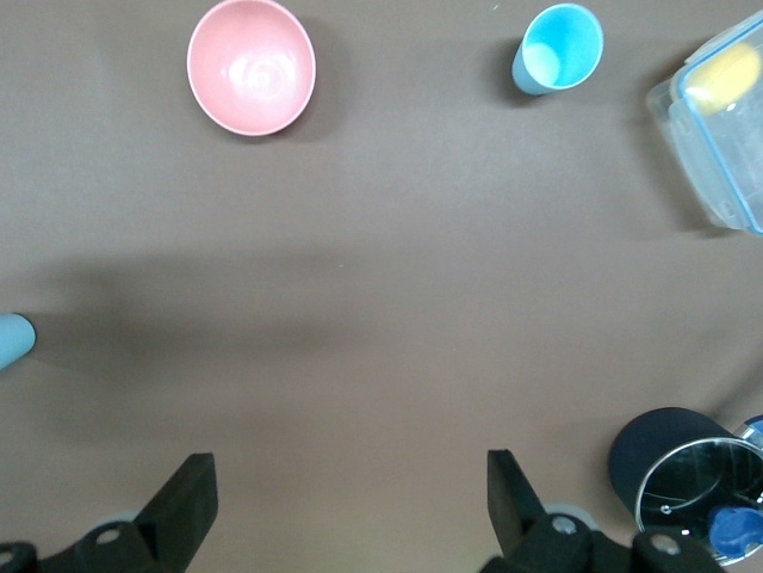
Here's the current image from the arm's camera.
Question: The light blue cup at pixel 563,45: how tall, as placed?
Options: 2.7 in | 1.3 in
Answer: 2.7 in

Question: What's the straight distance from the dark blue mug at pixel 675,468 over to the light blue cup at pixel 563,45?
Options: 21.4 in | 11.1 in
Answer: 21.4 in

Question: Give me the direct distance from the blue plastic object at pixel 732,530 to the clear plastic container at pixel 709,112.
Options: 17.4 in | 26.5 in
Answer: 17.4 in

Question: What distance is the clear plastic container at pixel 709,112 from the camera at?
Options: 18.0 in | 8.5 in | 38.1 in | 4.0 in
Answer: 18.0 in

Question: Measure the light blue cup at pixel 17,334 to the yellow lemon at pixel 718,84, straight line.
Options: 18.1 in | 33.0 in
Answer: 33.0 in

